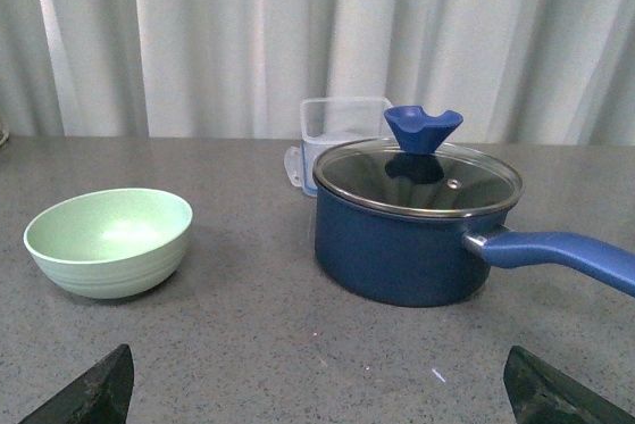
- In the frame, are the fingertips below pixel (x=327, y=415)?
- No.
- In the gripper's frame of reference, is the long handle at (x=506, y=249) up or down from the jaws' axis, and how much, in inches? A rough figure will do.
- The gripper's vertical error to the long handle at (x=506, y=249), expressed in its own frame, is 3 inches down.
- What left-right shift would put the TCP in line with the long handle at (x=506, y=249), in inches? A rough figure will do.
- Measured sideways from the fingers, the position of the long handle at (x=506, y=249) is 6 inches to the right.
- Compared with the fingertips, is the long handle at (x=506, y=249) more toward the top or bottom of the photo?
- The long handle at (x=506, y=249) is nearer the top of the photo than the fingertips.
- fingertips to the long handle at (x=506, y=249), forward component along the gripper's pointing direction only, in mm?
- The gripper's remaining advance to be level with the long handle at (x=506, y=249) is 181 millimetres.
